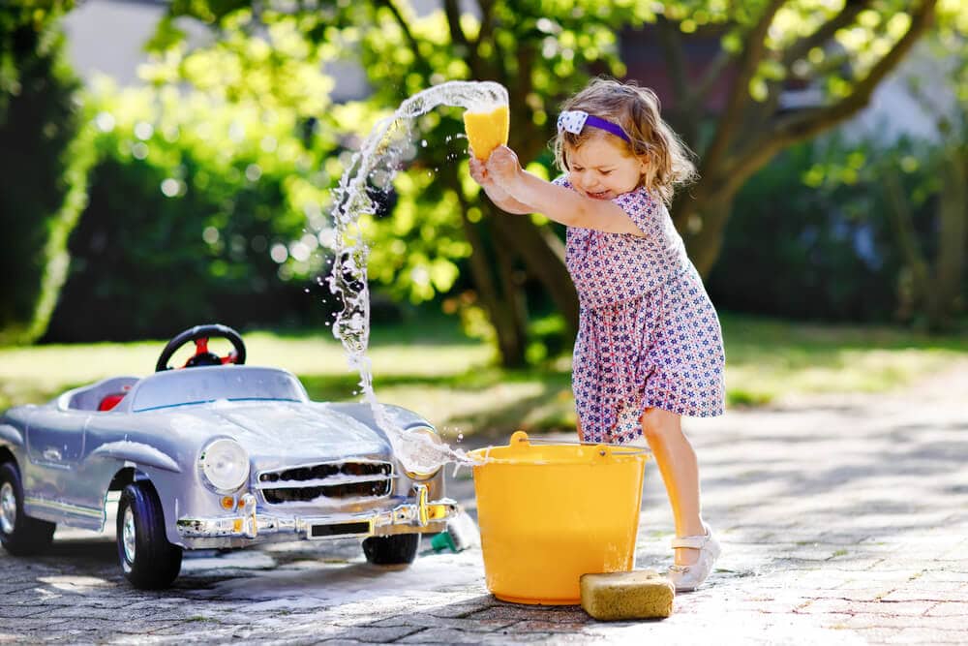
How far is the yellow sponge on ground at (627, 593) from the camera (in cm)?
597.9
